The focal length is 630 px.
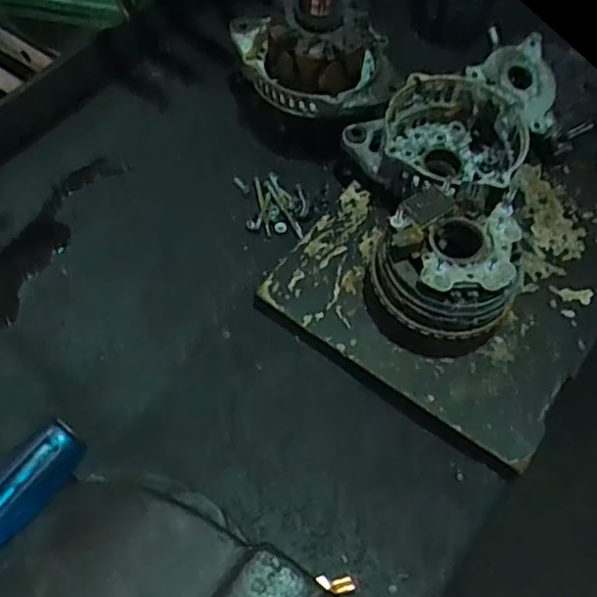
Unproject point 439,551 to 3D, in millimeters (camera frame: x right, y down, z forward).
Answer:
(111, 199, 495)

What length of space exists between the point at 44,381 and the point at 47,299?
0.085m

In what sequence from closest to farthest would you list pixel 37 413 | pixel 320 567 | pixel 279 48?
pixel 320 567
pixel 37 413
pixel 279 48

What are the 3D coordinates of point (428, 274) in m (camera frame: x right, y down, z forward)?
(0.101, -0.019, 0.488)

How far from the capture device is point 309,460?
1.730ft

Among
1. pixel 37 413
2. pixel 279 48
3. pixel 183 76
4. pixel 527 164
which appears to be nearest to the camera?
pixel 37 413

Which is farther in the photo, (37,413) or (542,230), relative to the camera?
(542,230)

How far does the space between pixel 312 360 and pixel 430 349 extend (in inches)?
4.15

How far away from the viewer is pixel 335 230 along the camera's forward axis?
0.617m

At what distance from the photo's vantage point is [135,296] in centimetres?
60.6

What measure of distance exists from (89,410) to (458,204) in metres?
0.356

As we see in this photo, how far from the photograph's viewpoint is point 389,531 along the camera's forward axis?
19.67 inches

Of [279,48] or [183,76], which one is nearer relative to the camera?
[279,48]

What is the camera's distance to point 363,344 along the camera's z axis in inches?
22.01

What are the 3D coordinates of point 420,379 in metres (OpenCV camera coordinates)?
(0.106, 0.070, 0.550)

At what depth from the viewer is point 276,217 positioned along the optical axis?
2.127 feet

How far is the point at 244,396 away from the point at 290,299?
9.7 cm

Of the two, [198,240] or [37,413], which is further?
[198,240]

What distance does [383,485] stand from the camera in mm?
517

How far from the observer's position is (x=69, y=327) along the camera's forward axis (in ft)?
1.913

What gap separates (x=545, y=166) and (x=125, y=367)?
0.472m

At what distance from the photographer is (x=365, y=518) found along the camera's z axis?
1.657 feet

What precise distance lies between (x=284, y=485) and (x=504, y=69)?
46.3cm
